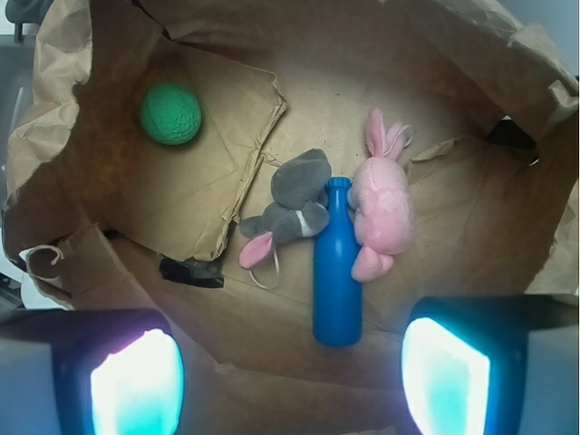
**Question:** How far does the point at (x=181, y=272) lie from the point of view of this shot? Give it in metres. No need to be exact.
**Answer:** I'd estimate 0.23 m.

**Question:** I want to know how far the point at (x=160, y=276) is from the camera. Give it in metres. No need to be exact.
**Answer:** 0.22 m.

**Question:** Work out how far the point at (x=314, y=312) is from the camera's viewpoint. Give it in metres. No need to be exact.
**Answer:** 0.20 m, roughly.

**Question:** Depth reading at the point at (x=243, y=68)? Give it in metres. No need to be exact.
**Answer:** About 0.22 m from the camera.

**Question:** Estimate the camera's range to the point at (x=506, y=124). Give it in metres. No need to be exact.
**Answer:** Around 0.18 m.

**Question:** Could you tell me how far apart the point at (x=195, y=167) and the point at (x=238, y=304) really are? Give it in metres. No need to be exact.
**Answer:** Looks like 0.11 m.

**Question:** Say the depth of the point at (x=238, y=304). Give it in metres. No need to be exact.
**Answer:** That's 0.22 m.

**Question:** Range to the point at (x=195, y=167)? Give it in metres. No need to be exact.
**Answer:** It's 0.23 m away.

